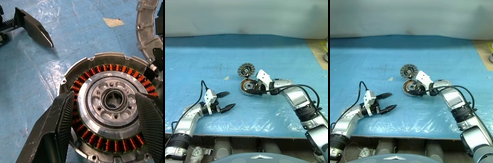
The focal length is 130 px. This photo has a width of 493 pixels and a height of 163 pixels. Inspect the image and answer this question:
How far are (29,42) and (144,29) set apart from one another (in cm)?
15.9

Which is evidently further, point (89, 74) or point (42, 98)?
point (42, 98)

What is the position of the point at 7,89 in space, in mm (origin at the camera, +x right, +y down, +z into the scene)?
(-90, 10, 167)

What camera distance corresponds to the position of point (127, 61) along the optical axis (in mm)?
125

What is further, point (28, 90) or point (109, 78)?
point (28, 90)

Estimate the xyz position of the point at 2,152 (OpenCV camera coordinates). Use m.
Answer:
(-0.075, 0.068, 0.130)

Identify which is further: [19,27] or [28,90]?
[19,27]

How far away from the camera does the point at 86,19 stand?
0.712ft

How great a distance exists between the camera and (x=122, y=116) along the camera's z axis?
10.3cm

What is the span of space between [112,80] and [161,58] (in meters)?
0.043

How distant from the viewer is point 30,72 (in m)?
0.176

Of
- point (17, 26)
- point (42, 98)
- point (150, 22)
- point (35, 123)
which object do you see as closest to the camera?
point (35, 123)

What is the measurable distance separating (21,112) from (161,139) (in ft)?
0.445

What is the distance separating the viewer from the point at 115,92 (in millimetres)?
113

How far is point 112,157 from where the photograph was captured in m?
0.090

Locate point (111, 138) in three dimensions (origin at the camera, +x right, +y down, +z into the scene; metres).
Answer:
(0.022, 0.040, 0.094)

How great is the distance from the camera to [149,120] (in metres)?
0.079

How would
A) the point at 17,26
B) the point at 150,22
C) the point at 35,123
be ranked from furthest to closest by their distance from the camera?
the point at 17,26 > the point at 150,22 > the point at 35,123

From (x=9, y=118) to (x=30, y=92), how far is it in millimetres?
35

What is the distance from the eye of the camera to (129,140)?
0.305 feet

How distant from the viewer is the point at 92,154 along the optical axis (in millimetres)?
92

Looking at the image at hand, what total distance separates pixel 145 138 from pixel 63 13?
8.85 inches

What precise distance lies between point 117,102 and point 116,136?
2.9cm
